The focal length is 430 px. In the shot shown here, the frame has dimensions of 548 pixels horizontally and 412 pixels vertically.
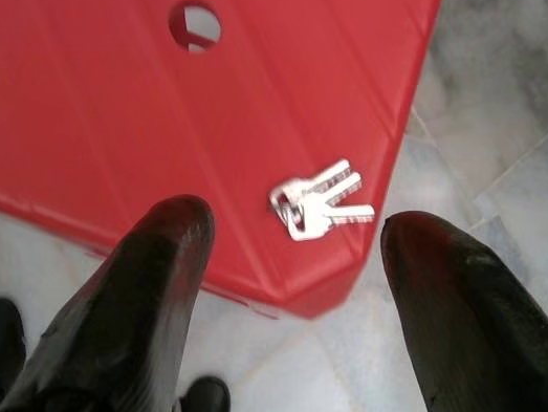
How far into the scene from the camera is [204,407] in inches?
22.87

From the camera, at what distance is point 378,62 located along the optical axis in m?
0.249

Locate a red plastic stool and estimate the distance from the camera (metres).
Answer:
[89, 108], 0.228 metres

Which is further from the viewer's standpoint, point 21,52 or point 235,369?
point 235,369

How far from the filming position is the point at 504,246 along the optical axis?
2.240ft

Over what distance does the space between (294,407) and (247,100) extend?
20.16 inches

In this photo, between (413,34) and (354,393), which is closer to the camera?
(413,34)

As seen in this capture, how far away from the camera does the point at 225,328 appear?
0.619 meters

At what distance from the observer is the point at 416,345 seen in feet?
0.275

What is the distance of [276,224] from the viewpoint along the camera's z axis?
223 millimetres

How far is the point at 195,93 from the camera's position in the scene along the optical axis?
0.774 feet

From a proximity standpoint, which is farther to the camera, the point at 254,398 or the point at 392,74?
the point at 254,398

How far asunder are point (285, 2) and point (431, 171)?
51.1cm

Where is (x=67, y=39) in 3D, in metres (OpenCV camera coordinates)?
(-0.116, -0.094, 0.233)

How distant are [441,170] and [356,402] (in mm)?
384

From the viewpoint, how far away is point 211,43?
0.244 metres

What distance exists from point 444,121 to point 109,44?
0.609 metres

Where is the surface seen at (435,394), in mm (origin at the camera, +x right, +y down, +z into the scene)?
(29, 33, 75)
